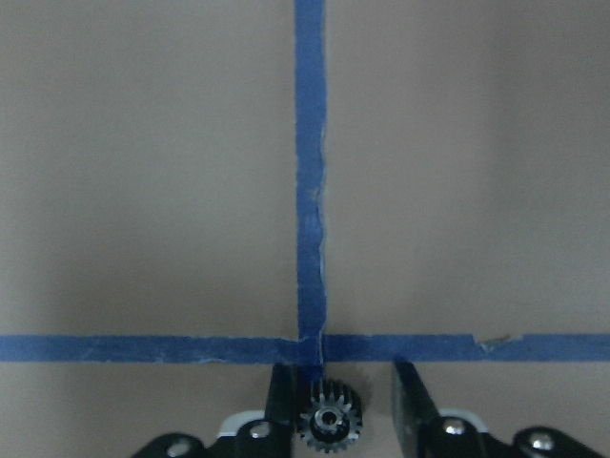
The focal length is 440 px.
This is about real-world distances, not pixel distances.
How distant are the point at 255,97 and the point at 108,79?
0.157ft

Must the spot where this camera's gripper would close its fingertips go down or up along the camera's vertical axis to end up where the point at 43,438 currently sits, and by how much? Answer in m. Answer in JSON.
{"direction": "down", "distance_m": 0.019}

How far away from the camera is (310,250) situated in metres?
0.148

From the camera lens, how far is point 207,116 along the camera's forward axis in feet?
0.468

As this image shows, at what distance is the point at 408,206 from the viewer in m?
0.145

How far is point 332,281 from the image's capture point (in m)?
0.149

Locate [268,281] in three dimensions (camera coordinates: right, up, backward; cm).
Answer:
(-1.3, -1.7, -15.0)

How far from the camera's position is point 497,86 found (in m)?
0.138

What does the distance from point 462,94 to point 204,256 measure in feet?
0.324

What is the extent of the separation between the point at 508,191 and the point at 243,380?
0.361 feet

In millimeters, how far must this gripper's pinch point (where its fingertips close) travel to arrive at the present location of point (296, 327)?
30

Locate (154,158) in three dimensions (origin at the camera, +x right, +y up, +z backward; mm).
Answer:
(-50, 24, -145)

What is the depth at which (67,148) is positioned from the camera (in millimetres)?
145

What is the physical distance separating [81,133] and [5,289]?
0.202 feet

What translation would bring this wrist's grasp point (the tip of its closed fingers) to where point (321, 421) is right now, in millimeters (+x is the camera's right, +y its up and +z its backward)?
(-8, -5, 14)

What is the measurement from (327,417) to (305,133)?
0.094 meters

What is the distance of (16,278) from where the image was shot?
15.3cm

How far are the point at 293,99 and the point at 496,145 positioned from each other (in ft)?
0.218

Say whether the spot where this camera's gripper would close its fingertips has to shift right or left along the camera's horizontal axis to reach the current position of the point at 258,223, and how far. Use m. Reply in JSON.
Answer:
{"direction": "left", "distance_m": 0.029}

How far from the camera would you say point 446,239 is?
146 millimetres

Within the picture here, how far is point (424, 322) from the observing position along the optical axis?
0.150 m

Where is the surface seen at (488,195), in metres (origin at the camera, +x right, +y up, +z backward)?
(0.059, 0.012, -0.144)
